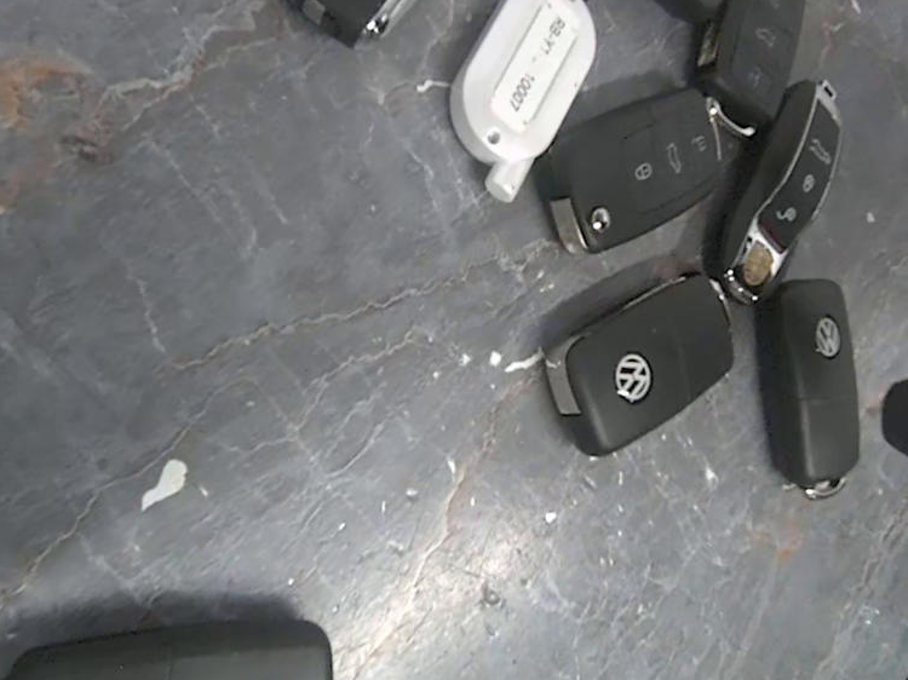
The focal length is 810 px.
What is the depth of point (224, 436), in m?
0.183
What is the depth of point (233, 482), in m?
0.184
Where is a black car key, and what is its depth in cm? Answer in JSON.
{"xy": [647, 358], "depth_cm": 22.7}
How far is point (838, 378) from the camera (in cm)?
27.4
